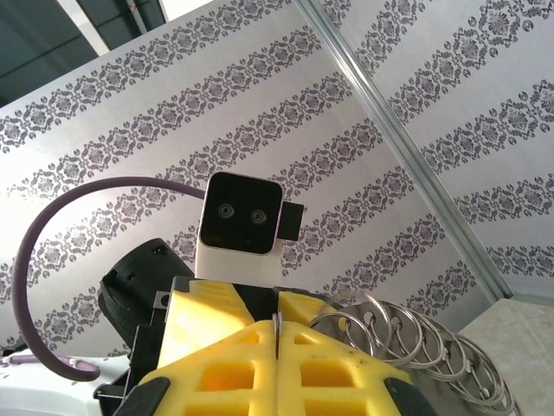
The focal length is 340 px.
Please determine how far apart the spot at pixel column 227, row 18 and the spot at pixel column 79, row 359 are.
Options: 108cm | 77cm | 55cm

77cm

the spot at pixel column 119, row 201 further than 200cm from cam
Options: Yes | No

No

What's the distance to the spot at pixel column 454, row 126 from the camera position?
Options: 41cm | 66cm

66cm

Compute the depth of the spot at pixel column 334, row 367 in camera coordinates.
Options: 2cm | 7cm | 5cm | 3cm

7cm

